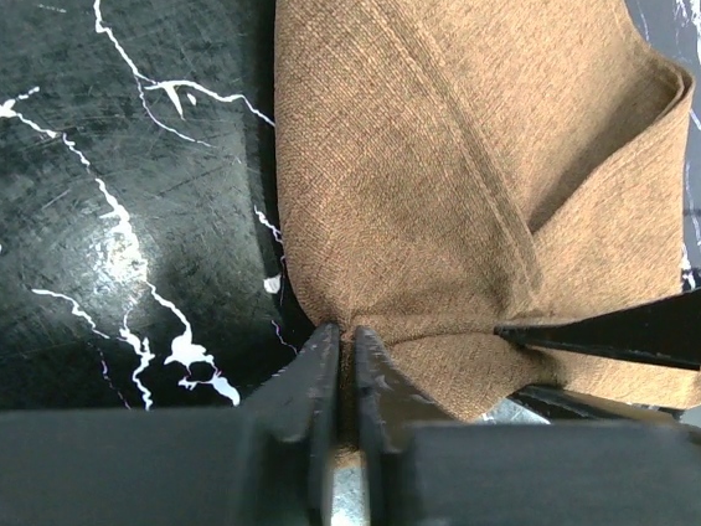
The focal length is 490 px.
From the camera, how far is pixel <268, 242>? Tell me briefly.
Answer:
Depth: 14.4 centimetres.
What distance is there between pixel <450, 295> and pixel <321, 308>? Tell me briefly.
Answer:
Roughly 5.5 centimetres.
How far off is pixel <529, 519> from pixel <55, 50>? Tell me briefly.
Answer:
Around 13.3 centimetres, point to point.
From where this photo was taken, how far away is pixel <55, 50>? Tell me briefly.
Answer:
About 11.4 centimetres.
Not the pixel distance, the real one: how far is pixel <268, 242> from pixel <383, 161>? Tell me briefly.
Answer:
Best guess: 4.5 centimetres.
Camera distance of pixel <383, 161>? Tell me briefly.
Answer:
15.4 centimetres or so.
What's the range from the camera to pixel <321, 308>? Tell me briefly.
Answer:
Estimated at 14.6 centimetres.
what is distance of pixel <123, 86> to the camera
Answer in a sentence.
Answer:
It's about 12.2 centimetres away.
